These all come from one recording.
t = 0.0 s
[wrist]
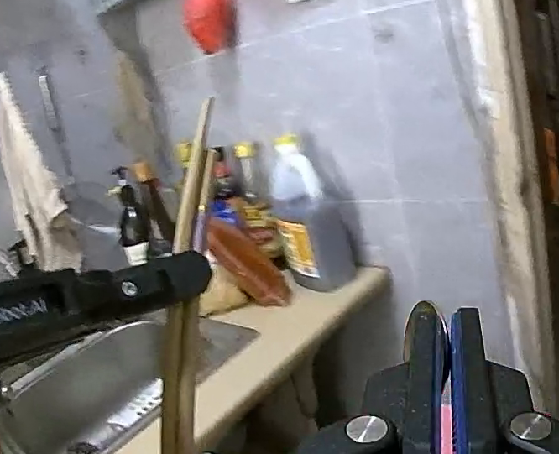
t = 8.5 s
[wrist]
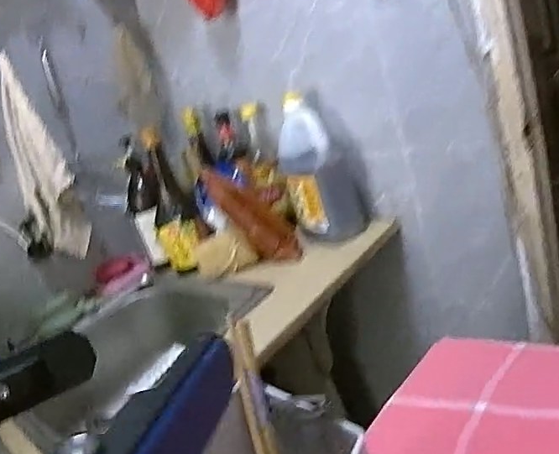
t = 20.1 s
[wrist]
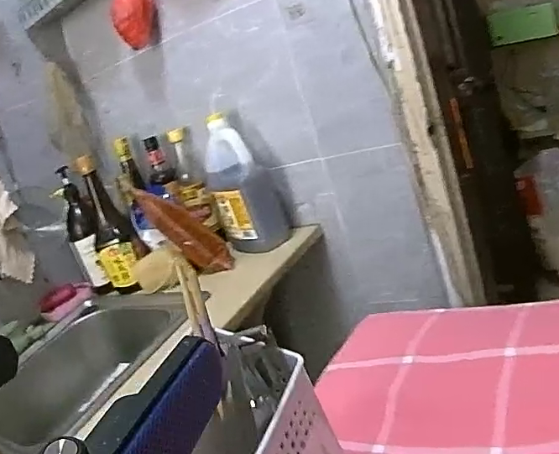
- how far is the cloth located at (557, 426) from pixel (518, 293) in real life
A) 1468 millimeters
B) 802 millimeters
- A)
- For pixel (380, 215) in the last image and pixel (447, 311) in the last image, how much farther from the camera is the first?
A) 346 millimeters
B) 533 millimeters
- A)
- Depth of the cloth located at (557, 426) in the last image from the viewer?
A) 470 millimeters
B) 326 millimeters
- B)
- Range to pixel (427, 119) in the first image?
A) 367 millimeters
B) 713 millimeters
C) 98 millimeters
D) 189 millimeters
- B)
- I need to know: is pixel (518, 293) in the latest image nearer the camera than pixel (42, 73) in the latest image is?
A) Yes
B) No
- B)
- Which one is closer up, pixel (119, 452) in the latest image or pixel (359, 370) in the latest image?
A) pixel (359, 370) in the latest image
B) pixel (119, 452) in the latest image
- B)
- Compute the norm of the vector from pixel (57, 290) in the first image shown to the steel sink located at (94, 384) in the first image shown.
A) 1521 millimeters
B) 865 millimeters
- B)
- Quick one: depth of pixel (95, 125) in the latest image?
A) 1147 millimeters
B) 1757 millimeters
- A)
